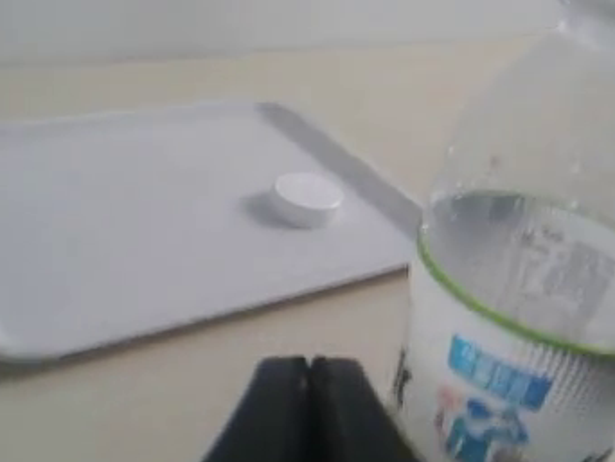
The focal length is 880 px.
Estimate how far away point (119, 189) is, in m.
0.503
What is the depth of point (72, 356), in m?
0.381
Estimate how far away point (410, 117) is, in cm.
65.7
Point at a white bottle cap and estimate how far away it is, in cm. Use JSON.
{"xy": [304, 196], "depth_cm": 50.7}
